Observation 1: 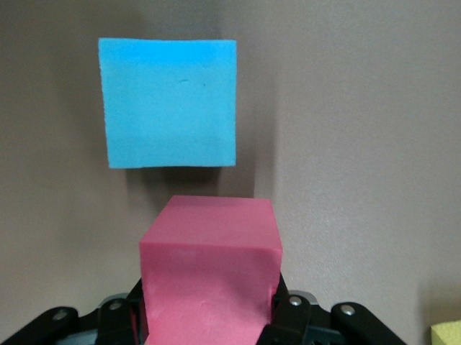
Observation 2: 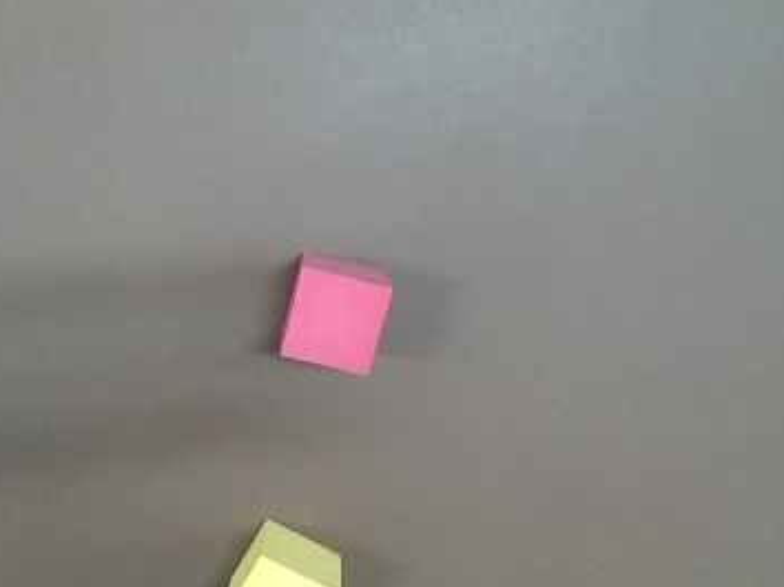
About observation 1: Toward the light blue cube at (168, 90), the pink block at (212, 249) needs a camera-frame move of 2.1 cm left, 6.9 cm up and 1.6 cm forward.
